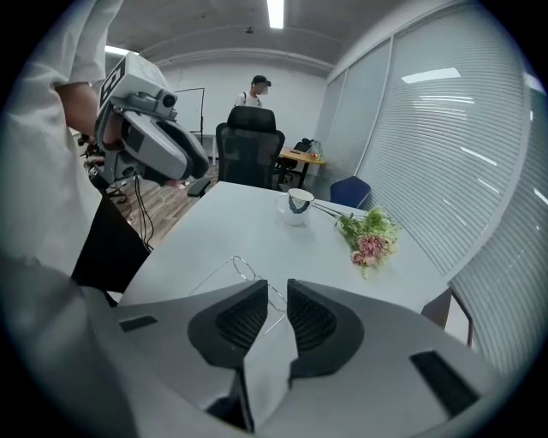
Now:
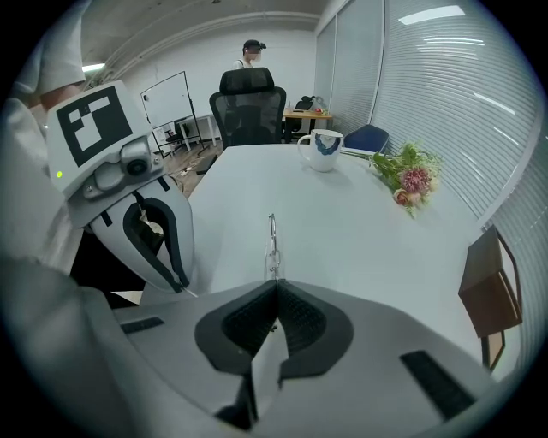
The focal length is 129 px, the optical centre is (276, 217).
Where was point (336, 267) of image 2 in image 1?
[276, 314]
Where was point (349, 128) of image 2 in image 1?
[339, 175]
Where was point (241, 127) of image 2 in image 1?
[239, 160]
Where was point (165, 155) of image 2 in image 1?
hidden
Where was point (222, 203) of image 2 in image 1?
[199, 240]
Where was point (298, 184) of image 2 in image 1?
[267, 235]
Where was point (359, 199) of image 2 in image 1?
[316, 257]
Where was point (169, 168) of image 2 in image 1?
hidden
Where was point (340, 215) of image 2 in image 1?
[294, 270]
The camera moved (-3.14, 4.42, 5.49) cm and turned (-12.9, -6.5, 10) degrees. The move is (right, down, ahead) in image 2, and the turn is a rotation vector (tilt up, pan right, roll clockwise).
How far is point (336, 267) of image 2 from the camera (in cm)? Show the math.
Match in image 1: (276, 314)
Lens distortion: too large to triangulate
Depth by eye ~ 15.3 cm
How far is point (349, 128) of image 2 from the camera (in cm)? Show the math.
Match in image 1: (339, 175)
Lens distortion: too large to triangulate
Depth by eye ~ 119.3 cm
